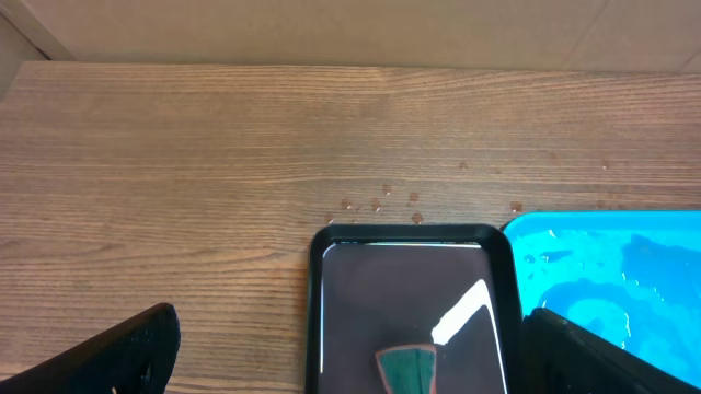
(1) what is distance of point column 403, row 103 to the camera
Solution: 17.7in, roughly.
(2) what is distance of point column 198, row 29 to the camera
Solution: 17.5in, roughly.
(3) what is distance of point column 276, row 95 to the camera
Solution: 18.1in, roughly.
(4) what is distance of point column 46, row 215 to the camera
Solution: 15.8in, roughly.
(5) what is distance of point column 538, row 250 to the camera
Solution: 14.4in, roughly.
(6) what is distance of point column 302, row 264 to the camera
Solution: 14.6in, roughly.
